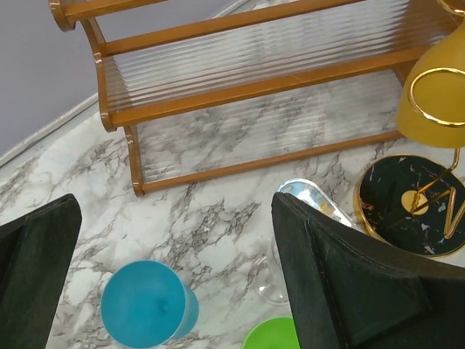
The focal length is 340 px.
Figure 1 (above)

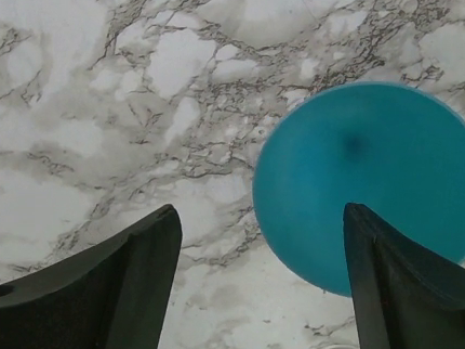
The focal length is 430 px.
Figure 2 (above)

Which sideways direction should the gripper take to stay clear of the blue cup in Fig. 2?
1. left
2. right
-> 1.
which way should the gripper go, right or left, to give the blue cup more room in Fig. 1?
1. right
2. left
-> 1.
